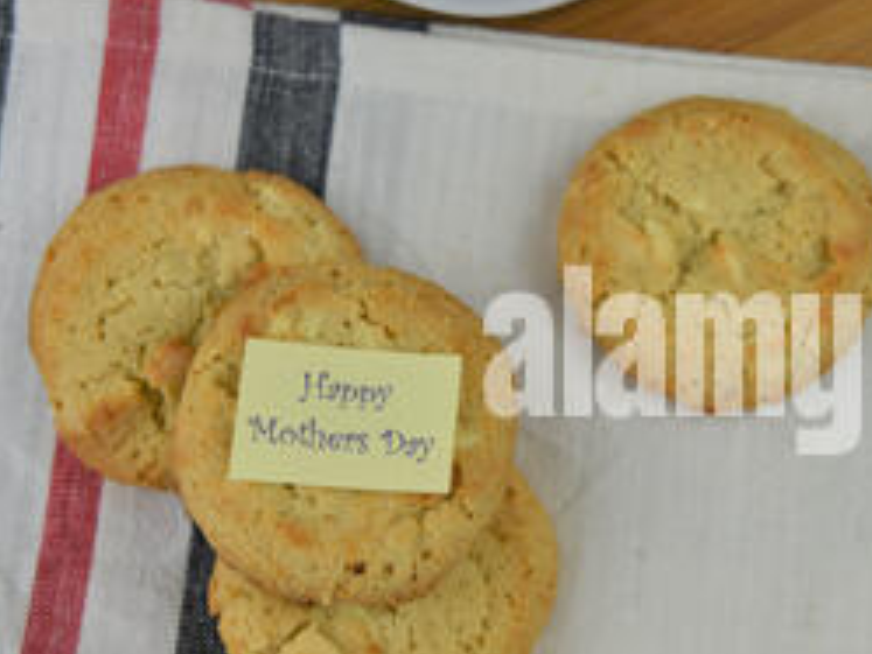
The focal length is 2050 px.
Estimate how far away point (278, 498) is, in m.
0.426
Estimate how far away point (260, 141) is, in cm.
48.4
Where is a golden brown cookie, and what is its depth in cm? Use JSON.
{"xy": [400, 641], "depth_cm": 44.8}
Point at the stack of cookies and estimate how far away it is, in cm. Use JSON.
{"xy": [285, 547], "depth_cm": 42.4}
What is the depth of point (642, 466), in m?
0.478
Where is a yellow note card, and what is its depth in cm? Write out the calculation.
Pixel: (344, 417)
Edge pixels: (236, 410), (457, 424)
Apparent size = sqrt((457 - 236)^2 + (424 - 410)^2) = 221 px
Real size: about 4.6 cm
Distance from the camera = focal length * real size / apparent size = 2050 * 4.6 / 221 = 42.7 cm
